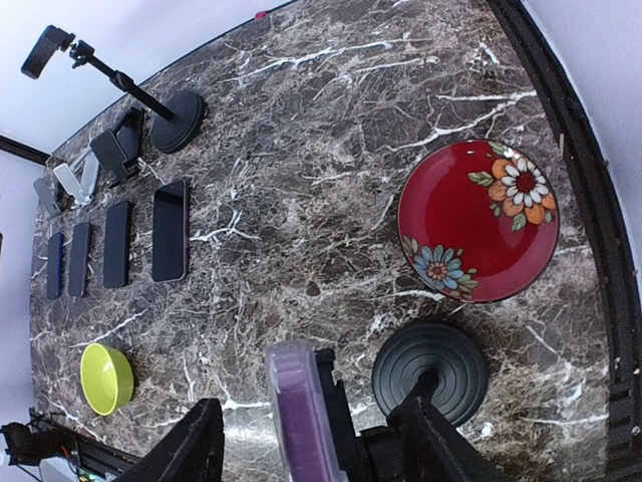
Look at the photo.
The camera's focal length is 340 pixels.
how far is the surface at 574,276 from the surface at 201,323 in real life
43 centimeters.
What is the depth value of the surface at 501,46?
32 centimeters.
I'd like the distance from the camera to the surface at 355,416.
32 centimeters.
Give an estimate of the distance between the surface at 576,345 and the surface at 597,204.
15 centimeters.
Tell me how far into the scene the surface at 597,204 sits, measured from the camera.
27 centimeters.
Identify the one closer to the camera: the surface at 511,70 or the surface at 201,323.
The surface at 511,70.
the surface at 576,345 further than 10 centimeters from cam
Yes.
